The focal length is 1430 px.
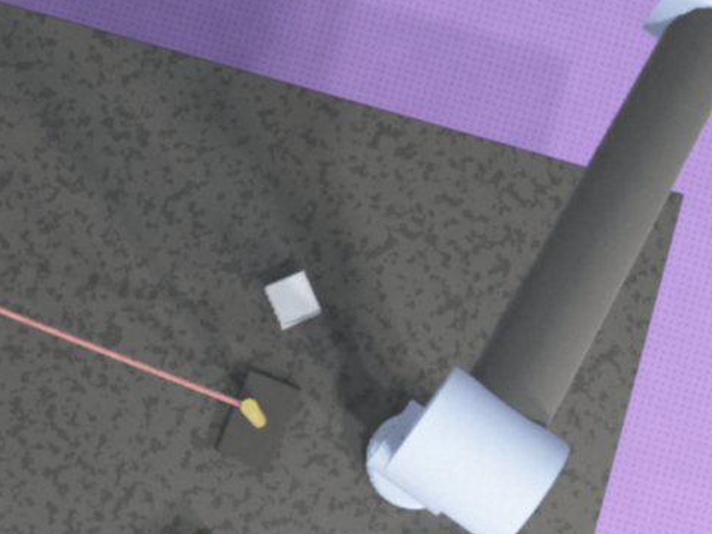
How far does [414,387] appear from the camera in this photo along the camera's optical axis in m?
1.520

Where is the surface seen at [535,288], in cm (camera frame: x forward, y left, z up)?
(90.0, -11.2, -1.4)

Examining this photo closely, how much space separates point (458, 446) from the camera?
818 millimetres

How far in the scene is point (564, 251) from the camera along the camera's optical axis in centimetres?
91.5

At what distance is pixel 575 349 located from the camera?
0.884 meters

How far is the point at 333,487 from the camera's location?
150.1cm

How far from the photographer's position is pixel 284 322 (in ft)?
4.864

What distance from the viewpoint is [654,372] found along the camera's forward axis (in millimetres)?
2160

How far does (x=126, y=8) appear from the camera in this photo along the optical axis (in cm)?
222.3
